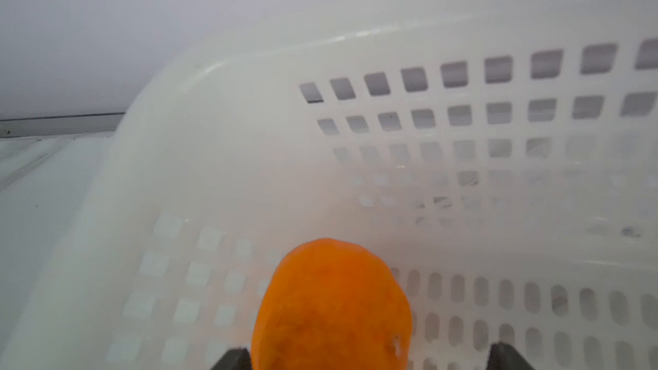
Prompt: Which way must the white basket at (581, 128) move, left or right in the image, to line up with the gripper?
Response: left

Prompt: The white basket at (581, 128) is the target. Which way does the orange ball have to move in the image to reach it, right or left?
Response: right

Prompt: Down or up in the image: which way moves the gripper toward the white basket at (581, 128)?
Response: up

Prompt: If the robot picked up the white basket at (581, 128), which way would it have to carry it in the image to reach the orange ball, down or up?
Response: down

